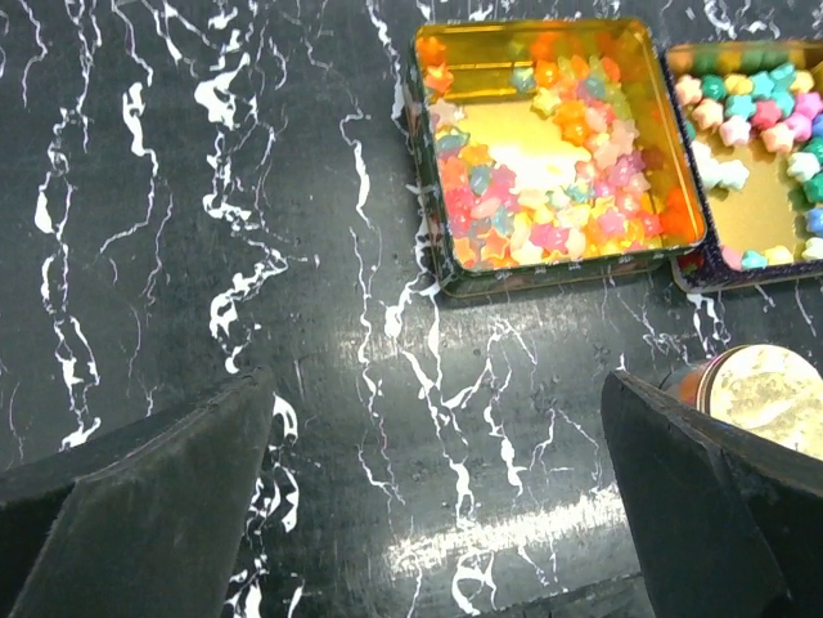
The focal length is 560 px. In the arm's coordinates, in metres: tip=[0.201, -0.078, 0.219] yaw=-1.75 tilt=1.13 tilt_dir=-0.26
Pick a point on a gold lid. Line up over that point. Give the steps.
Gold lid: at (769, 398)
Spot straight below the gripper: (380, 423)
Gap right in the image ≈ 0.220 m
Gap up in the image ≈ 0.013 m
Image right, in the arm's axes = (cos(yaw), sin(yaw)) = (cos(-1.75), sin(-1.75)) = (-0.178, -0.984)
Image up, in the arm's axes = (-sin(yaw), cos(yaw)) = (0.984, -0.178)
Move = gap right · image right + gap up · image up = 0.220 · (-0.178, -0.984) + 0.013 · (0.984, -0.178) = (-0.026, -0.219) m
New position = tip + move = (0.201, -0.078) + (-0.026, -0.219) = (0.175, -0.297) m
Distance to move = √((-0.026)² + (-0.219)²) = 0.221 m
Lined up before the move (within 0.02 m)? 0.221 ≥ 0.02, so no
